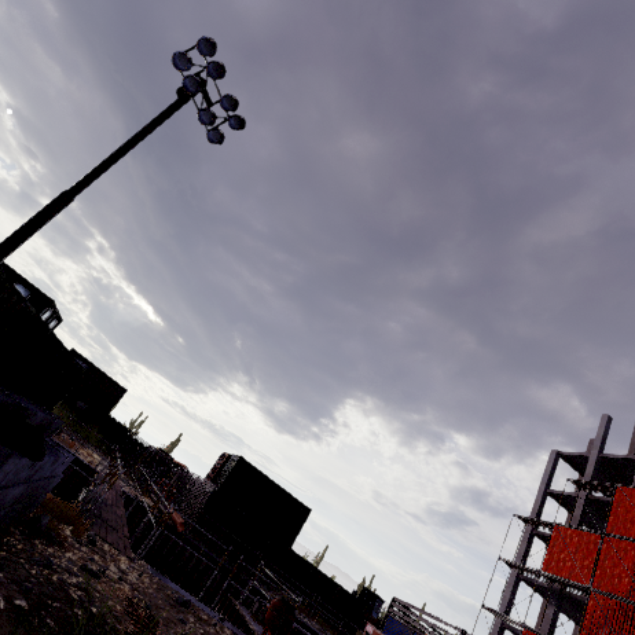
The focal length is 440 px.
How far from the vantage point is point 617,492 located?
35903mm

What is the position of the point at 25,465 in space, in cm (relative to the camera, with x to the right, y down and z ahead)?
(-367, 183, 526)

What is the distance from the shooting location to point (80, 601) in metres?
5.68

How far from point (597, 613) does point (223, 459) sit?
26888 millimetres

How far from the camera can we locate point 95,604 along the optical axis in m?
5.88

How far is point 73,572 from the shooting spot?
630 centimetres

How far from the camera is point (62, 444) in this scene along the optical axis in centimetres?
2123

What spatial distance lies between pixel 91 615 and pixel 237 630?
669 centimetres

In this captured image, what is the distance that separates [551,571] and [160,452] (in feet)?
101

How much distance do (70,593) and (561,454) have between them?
158 ft

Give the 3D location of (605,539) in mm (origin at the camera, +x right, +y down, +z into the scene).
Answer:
(20412, 15889, 34352)

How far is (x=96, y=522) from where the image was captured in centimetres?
1071

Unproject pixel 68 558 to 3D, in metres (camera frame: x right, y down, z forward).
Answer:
(-4.04, 3.84, 6.88)

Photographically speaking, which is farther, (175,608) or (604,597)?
(604,597)

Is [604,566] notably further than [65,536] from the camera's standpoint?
Yes

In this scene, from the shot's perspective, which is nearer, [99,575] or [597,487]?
[99,575]

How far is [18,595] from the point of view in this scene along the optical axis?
16.2 feet

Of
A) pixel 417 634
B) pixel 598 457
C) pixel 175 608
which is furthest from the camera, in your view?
pixel 598 457

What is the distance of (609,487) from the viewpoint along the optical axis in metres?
37.4

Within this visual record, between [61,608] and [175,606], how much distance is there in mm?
4386

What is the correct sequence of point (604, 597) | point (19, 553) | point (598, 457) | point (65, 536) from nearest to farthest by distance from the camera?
point (19, 553) → point (65, 536) → point (604, 597) → point (598, 457)

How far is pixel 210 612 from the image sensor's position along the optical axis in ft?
35.4

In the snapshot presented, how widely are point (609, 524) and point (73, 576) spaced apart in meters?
39.4
